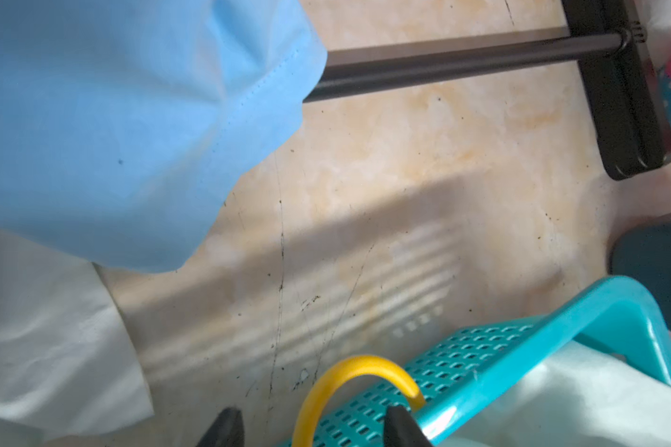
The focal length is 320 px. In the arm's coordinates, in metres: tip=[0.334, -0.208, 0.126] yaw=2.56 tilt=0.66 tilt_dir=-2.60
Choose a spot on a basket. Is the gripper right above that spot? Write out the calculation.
Basket: at (617, 309)
Spot straight below the gripper: (298, 407)
Gap right in the picture: about 0.174 m
Gap up in the picture: about 0.026 m
Picture right, in the arm's axes = (cos(yaw), sin(yaw)) = (cos(2.56), sin(2.56)) = (-0.836, 0.549)
Picture up, in the arm's axes = (-sin(yaw), cos(yaw)) = (-0.549, -0.836)
Move = gap right * picture right + gap up * picture up = 0.174 * (-0.836, 0.549) + 0.026 * (-0.549, -0.836) = (-0.160, 0.074) m
Target = tip + move = (0.334, -0.208) + (-0.160, 0.074) = (0.174, -0.134) m
Distance to move = sqrt((-0.160)^2 + 0.074^2) = 0.176 m
Lined up (within 0.02 m)? 0.176 >= 0.02, so no
